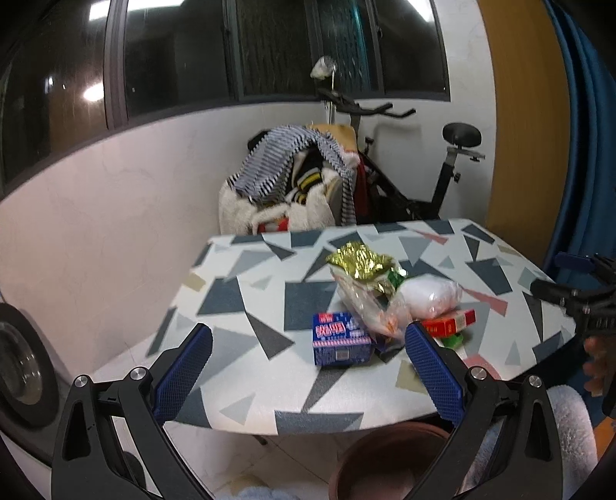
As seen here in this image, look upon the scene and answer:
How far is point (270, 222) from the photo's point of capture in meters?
0.97

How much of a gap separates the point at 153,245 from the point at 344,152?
38.63 inches

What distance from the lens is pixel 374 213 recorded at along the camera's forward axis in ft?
4.35

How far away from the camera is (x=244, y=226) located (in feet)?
3.31

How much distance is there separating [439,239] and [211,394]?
0.68 metres

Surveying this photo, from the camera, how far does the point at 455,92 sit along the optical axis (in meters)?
0.89

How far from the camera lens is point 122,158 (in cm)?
71.3

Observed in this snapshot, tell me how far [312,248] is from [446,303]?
1.280ft

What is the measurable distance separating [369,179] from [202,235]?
3.114ft

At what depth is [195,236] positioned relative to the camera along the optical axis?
1110 mm

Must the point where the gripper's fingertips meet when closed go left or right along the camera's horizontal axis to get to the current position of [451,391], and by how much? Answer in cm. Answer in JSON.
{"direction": "right", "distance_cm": 5.2}

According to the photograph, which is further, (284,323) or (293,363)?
(284,323)

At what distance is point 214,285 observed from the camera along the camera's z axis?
1.750ft

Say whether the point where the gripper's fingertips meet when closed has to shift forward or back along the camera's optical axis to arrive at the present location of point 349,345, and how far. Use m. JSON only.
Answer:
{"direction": "forward", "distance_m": 0.176}

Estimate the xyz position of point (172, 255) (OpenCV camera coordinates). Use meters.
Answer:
(-0.664, -0.004, 1.043)

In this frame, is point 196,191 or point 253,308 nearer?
point 253,308

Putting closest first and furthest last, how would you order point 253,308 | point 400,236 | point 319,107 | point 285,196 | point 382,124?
point 253,308
point 400,236
point 285,196
point 382,124
point 319,107

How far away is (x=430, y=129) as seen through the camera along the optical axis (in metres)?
1.11

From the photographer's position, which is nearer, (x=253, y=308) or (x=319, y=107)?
(x=253, y=308)

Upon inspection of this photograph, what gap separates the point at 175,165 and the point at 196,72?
611 millimetres

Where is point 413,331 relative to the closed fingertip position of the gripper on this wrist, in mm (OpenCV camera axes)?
(52, 2, -29)

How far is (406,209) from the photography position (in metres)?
1.03

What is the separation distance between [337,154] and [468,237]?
61.7cm

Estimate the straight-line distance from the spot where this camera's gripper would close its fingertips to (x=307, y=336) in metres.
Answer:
0.28

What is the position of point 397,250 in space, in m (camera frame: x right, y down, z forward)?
(0.239, -0.013, 0.591)

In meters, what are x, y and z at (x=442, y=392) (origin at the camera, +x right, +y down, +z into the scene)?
(0.052, 0.052, 0.068)

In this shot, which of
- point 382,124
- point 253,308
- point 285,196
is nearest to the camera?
point 253,308
